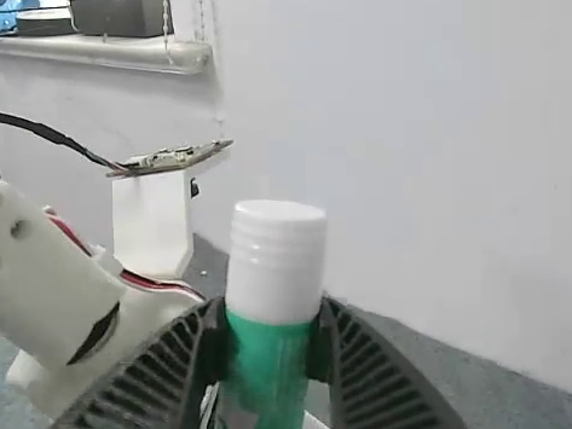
Looking at this photo, what's the depth of the surface at (50, 61)?
A) 86.2 cm
B) 47.9 cm

A)

What depth would a depth sensor at the camera report for the surface at (514, 230)?
A) 15.0 cm
B) 26.1 cm
C) 45.5 cm

C)

camera to the surface at (140, 86) distance pls
A) 122.2 cm
B) 44.1 cm
C) 26.5 cm
D) 73.4 cm

D)

Estimate the extra distance from the camera to the surface at (21, 166) compared with the surface at (79, 135).
A) 18.4 cm
B) 52.5 cm
C) 31.1 cm
D) 10.9 cm

A)

Kindly provide the distance between the surface at (566, 415) and the surface at (140, 86).
A) 61.3 cm
B) 30.8 cm
C) 15.5 cm
D) 121.9 cm

A)

Camera-to-surface at (450, 13) range?
A) 26.0 cm
B) 42.4 cm

B)

If I'm looking through this camera, how far away is the surface at (566, 415)?
A) 44.5 cm
B) 29.0 cm

A)

